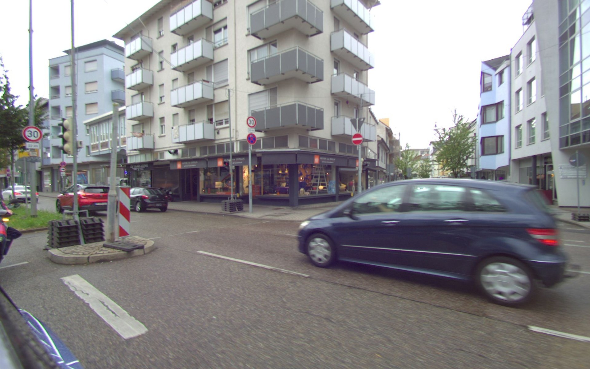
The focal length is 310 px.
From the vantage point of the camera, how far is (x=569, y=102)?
1860 centimetres

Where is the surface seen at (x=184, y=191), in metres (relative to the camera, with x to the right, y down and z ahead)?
(-8.70, 0.63, 25.27)

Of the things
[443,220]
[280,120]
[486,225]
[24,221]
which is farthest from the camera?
[280,120]

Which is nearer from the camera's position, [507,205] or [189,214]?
[507,205]

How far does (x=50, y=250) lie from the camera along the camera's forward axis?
6.82 m

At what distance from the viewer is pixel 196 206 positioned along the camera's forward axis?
21199mm

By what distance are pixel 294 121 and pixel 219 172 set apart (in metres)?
11.0

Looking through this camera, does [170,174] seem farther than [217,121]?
Yes

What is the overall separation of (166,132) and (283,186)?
1234 cm

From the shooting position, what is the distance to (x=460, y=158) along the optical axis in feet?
128

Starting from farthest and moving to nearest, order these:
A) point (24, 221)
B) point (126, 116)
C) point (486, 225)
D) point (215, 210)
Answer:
1. point (126, 116)
2. point (215, 210)
3. point (24, 221)
4. point (486, 225)

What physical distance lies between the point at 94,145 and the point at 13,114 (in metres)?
27.0

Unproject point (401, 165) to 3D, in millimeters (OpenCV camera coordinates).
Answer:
(15674, -2451, 43225)

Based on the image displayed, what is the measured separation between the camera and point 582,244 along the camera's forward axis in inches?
131

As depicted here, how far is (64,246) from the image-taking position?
681cm

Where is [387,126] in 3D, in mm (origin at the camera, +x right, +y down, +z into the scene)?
(14001, -7981, 44499)

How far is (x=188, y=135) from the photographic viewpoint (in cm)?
2232

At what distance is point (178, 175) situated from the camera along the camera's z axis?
25.2m

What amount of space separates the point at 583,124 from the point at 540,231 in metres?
18.2

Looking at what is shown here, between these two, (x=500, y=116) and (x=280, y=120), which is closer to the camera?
(x=280, y=120)

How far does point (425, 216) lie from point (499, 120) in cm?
3337

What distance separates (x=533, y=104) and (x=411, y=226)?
84.1ft

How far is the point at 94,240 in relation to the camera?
7.36m
